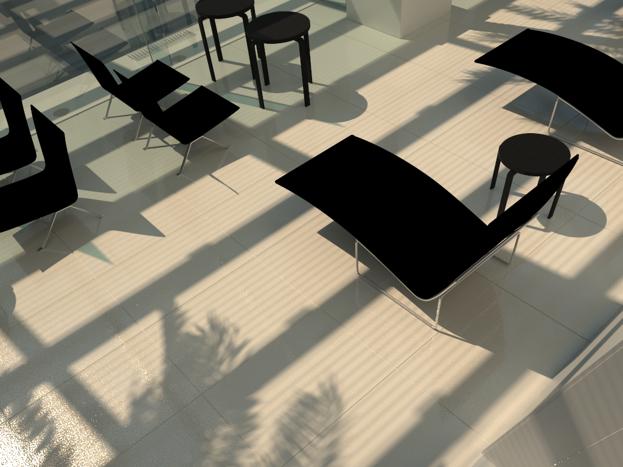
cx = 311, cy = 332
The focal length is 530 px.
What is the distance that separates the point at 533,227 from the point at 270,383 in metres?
2.63

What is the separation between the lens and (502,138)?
534cm

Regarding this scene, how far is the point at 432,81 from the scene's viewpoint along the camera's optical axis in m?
6.12

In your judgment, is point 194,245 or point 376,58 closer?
point 194,245

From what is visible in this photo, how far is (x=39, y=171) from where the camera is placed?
5671mm

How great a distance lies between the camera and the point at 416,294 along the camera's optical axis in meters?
3.85

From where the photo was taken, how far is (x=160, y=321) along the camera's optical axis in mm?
4233

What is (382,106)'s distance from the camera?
232 inches

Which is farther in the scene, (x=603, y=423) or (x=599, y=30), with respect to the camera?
(x=599, y=30)

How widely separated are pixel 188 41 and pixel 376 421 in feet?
18.8

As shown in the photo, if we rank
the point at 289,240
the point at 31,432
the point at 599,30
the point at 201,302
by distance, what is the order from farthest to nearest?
the point at 599,30 → the point at 289,240 → the point at 201,302 → the point at 31,432

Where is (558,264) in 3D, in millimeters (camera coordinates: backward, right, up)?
(-4245, 1979, 539)

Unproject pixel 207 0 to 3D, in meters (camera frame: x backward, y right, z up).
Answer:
(-6.16, -1.21, 3.86)

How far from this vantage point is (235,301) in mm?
4297

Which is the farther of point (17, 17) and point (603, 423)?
point (17, 17)

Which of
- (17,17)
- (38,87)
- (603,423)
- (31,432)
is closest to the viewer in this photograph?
(603,423)

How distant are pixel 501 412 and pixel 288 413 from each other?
1.41 metres

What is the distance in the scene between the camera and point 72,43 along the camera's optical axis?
550cm

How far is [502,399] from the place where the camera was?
11.7 feet

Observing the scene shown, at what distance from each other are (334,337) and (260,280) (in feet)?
2.87

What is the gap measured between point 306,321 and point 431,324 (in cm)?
94

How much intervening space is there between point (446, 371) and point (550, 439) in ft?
3.65

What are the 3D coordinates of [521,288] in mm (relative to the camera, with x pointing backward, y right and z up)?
(-4128, 1636, 340)
